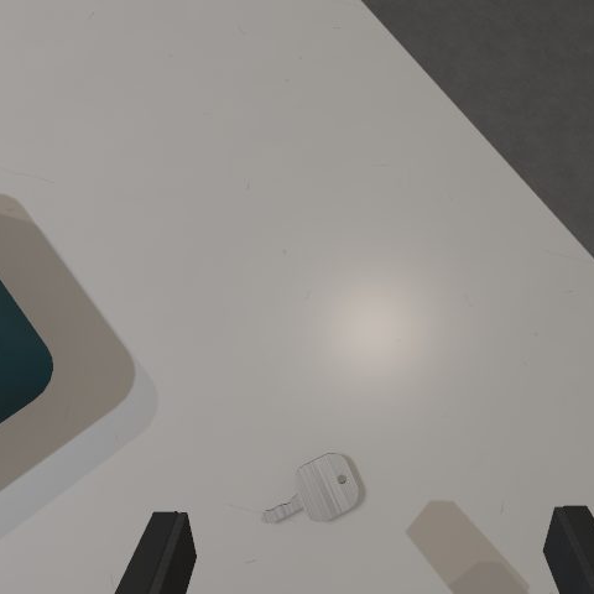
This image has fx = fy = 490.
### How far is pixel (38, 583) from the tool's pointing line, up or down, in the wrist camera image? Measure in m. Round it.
down by 0.08 metres

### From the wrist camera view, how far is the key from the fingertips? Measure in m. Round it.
about 0.09 metres

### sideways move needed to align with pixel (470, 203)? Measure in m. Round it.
right by 0.06 metres

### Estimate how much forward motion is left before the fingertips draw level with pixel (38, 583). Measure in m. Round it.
about 0.04 metres

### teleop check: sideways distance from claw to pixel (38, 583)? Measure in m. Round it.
left by 0.13 metres

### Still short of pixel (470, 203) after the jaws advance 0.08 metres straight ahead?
yes

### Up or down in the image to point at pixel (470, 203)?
up

